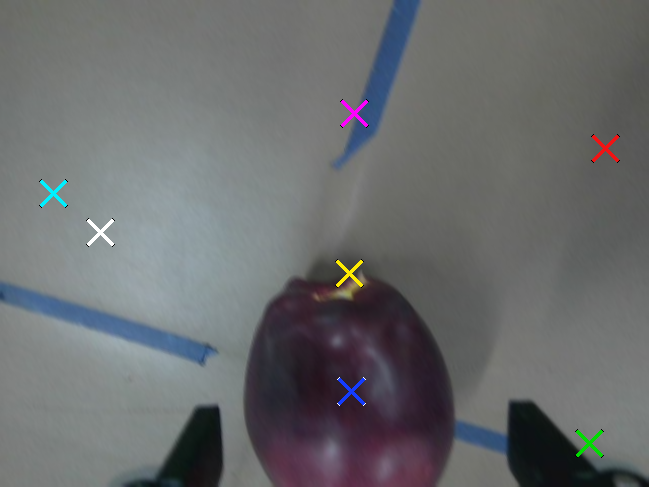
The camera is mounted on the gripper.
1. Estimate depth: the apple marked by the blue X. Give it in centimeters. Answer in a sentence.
That's 15.4 centimeters.
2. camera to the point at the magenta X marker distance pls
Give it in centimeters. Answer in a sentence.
Its depth is about 19.1 centimeters.
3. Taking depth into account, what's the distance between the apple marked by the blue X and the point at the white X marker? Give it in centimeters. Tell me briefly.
Straight line: 13.2 centimeters.
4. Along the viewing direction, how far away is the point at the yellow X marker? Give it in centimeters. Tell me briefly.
Estimated at 20.7 centimeters.
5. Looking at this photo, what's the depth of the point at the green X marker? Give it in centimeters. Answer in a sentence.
I'd say 21.9 centimeters.
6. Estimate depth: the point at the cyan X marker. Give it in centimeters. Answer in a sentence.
I'd estimate 20.6 centimeters.
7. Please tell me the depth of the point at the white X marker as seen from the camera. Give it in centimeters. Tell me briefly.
20.9 centimeters.
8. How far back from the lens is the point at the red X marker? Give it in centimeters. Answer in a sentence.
I'd estimate 18.9 centimeters.
